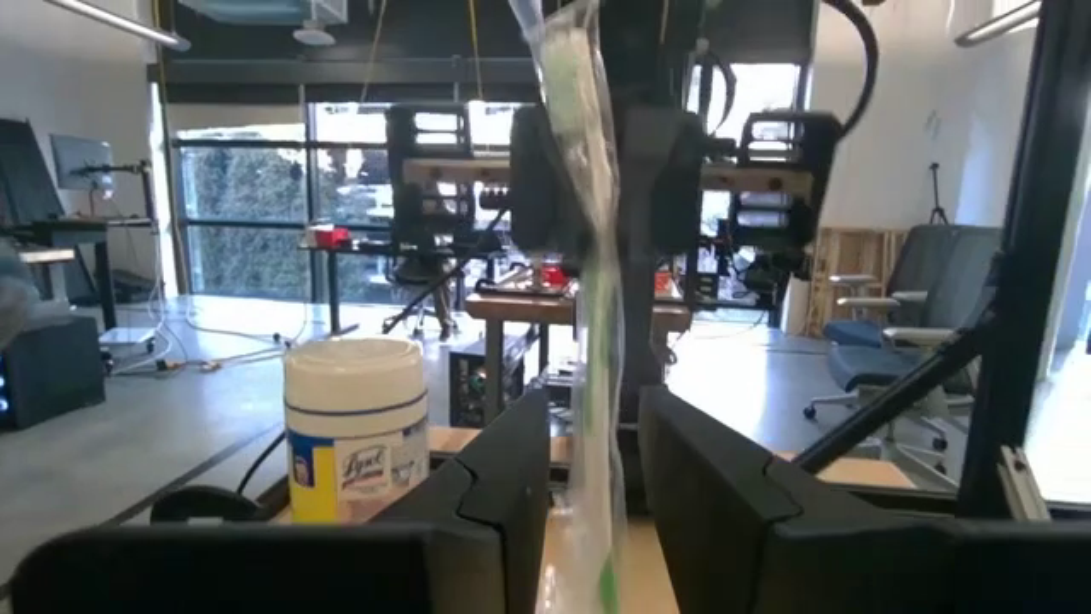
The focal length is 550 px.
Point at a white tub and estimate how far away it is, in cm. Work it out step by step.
Location: (355, 425)
Opposite edges: (286, 431), (427, 427)
Size in the image = sqrt((427 - 286)^2 + (431 - 427)^2) = 141 px
Physical size: about 10.0 cm
Distance from the camera = focal length * physical size / size in the image = 550 * 10.0 / 141 = 39.0 cm
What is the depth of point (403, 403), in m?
0.41
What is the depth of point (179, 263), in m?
4.87
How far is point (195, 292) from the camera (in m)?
4.93
